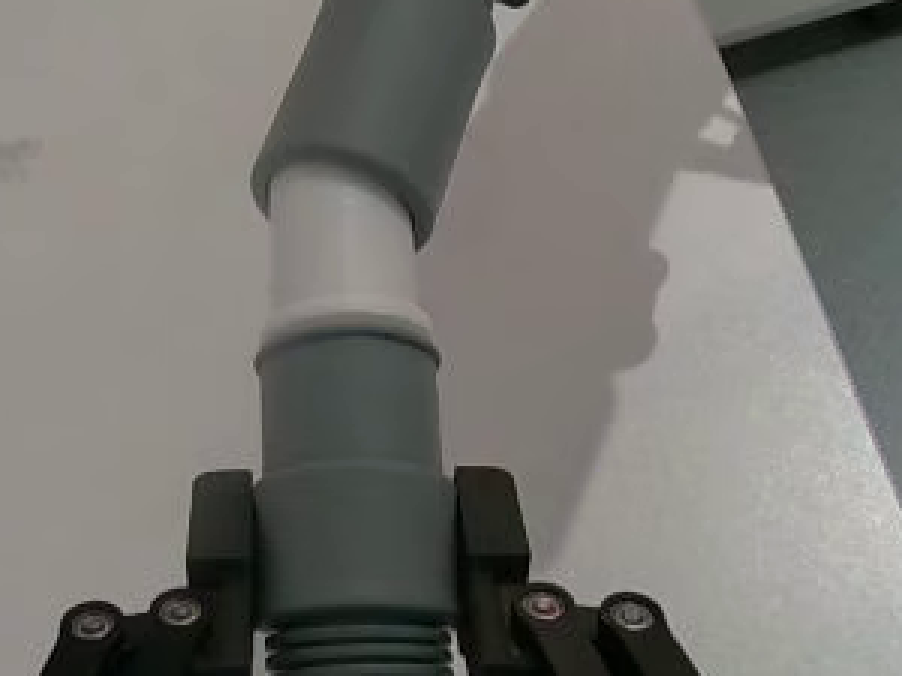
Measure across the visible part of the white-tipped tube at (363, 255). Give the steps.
True size ≈ 1.9 cm
Endpoints: (272, 255), (413, 255)
Size in pixels = 413 - 272 = 141 px
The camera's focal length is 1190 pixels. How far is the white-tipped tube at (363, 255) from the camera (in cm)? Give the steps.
Distance = focal length × true size / size in pixels = 1190 × 1.9 / 141 = 16.0 cm
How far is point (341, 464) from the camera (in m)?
0.147
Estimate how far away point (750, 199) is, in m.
0.268
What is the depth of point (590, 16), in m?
0.304
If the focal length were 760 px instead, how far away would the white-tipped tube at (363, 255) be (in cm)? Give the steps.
Distance = focal length × true size / size in pixels = 760 × 1.9 / 141 = 10.2 cm
